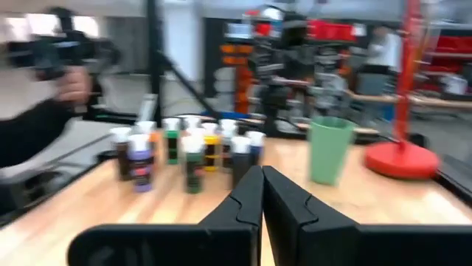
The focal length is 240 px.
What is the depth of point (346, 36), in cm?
201.5
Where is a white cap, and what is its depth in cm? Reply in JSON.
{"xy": [120, 132], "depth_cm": 43.0}
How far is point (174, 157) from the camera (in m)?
0.524
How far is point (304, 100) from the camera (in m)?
2.287
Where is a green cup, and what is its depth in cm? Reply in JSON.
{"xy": [332, 129], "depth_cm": 43.0}
